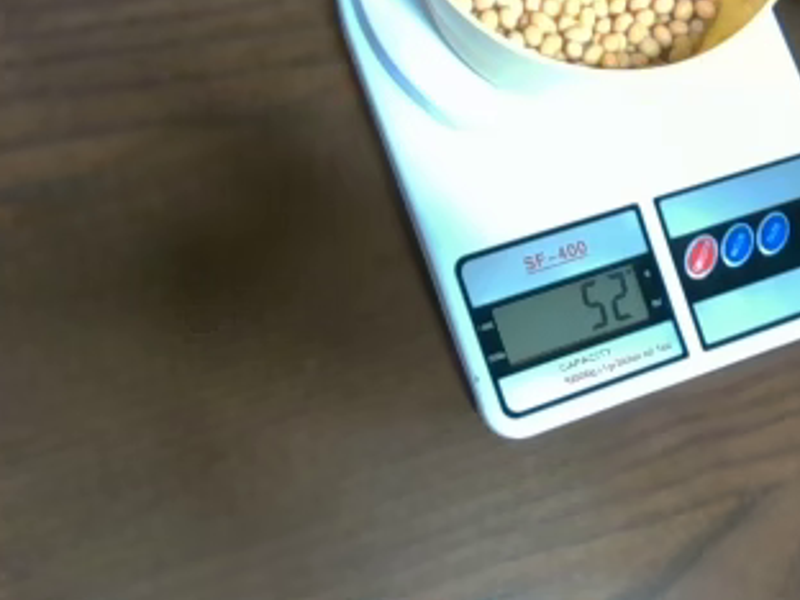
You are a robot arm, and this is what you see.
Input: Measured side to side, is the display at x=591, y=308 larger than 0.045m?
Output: no
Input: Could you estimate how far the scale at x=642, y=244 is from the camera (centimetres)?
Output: approx. 28.2cm
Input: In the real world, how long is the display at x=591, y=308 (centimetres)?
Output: approx. 5.1cm
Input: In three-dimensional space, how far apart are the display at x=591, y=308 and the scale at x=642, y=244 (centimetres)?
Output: approx. 2.8cm
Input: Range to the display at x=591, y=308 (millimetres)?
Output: approx. 280mm
